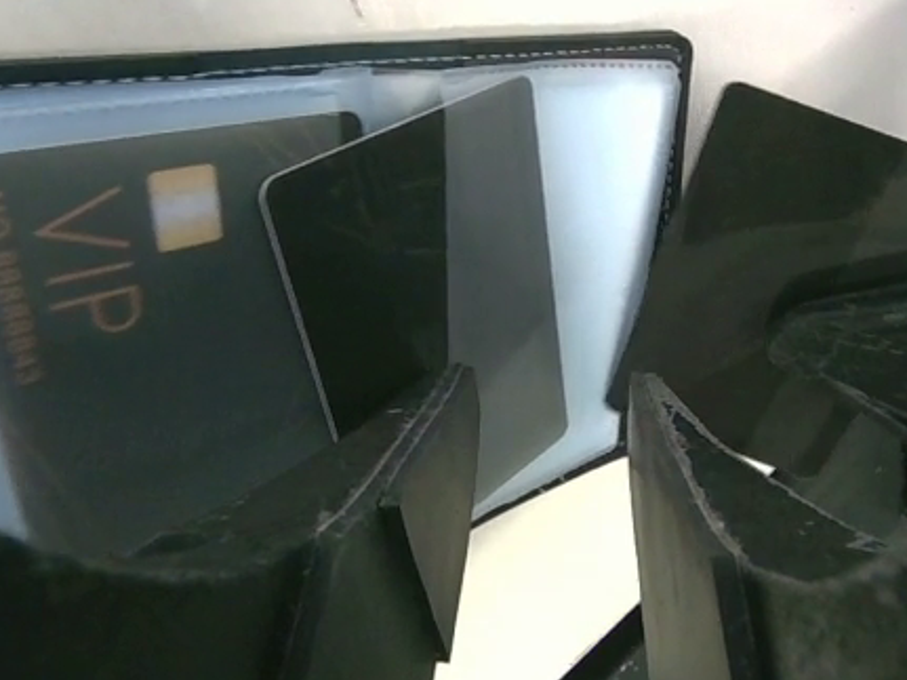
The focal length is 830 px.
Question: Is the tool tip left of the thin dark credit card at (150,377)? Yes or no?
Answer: No.

